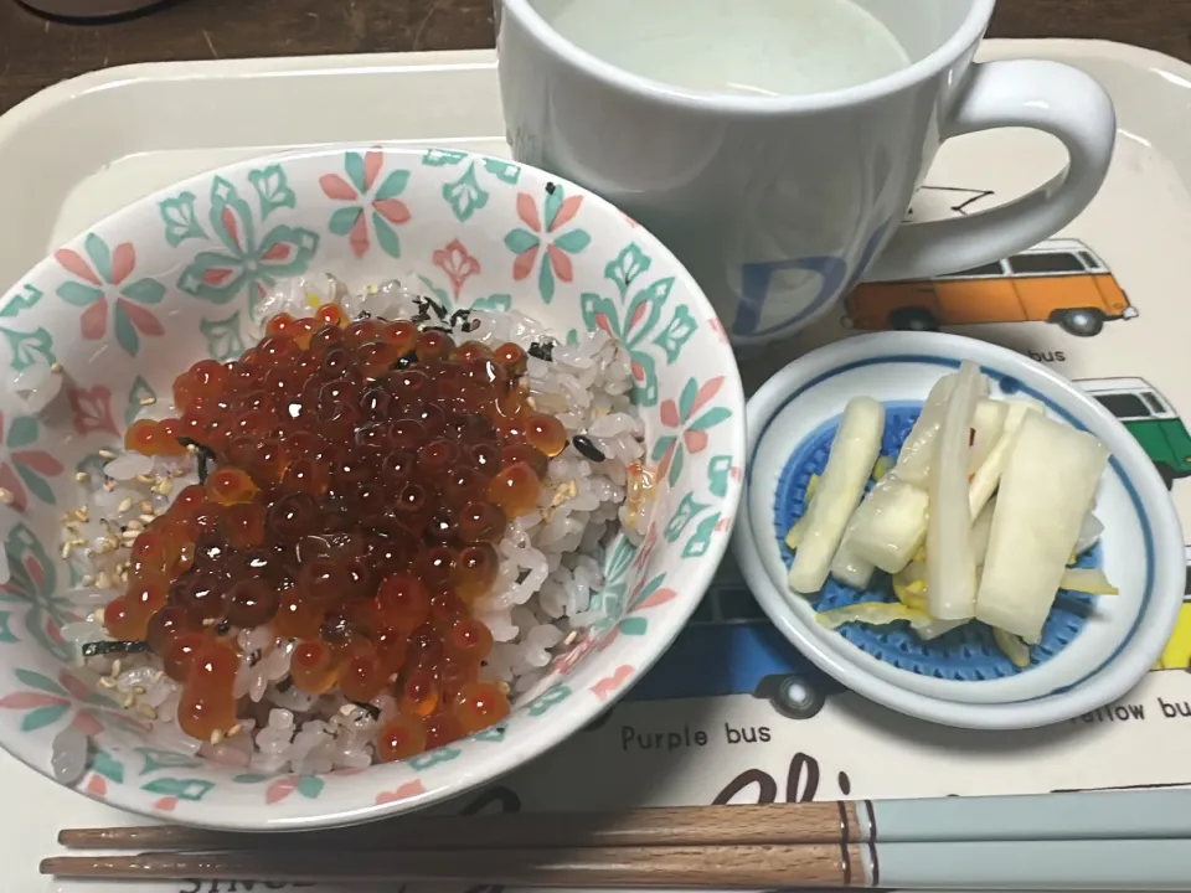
The mug handle at column 1035, row 208 — depth? Use centimetres.

From the lens, the mug handle at column 1035, row 208 is about 28.8 centimetres away.

How far does the camera sit from the point at column 918, row 654? Use centimetres.

The point at column 918, row 654 lies at roughly 28.1 centimetres from the camera.

What is the direct line distance between the salmon roe at column 339, row 521 and the mug handle at column 1035, row 208? Use centimetres.

The segment joining the salmon roe at column 339, row 521 and the mug handle at column 1035, row 208 has a length of 14.9 centimetres.

Along the viewing direction, how far away is the wooden chopstick at column 517, row 834? Use centimetres.

The camera's distance to the wooden chopstick at column 517, row 834 comes out to 25.6 centimetres.

need distance the wooden chopstick at column 517, row 834 to the white rice at column 510, row 604
Use centimetres.

The distance separating the wooden chopstick at column 517, row 834 and the white rice at column 510, row 604 is roughly 4.1 centimetres.

Let me check the distance from the point at column 1015, row 83 to the point at column 169, row 685. Use centimetres.

The distance separating the point at column 1015, row 83 and the point at column 169, row 685 is roughly 18.5 centimetres.

What's the camera depth reading for the salmon roe at column 339, row 521? Use centimetres.

The range from the camera to the salmon roe at column 339, row 521 is 25.2 centimetres.

how far the point at column 87, row 640 from the point at column 918, row 654
Use centimetres.

Taking depth into account, the point at column 87, row 640 and the point at column 918, row 654 are 15.4 centimetres apart.

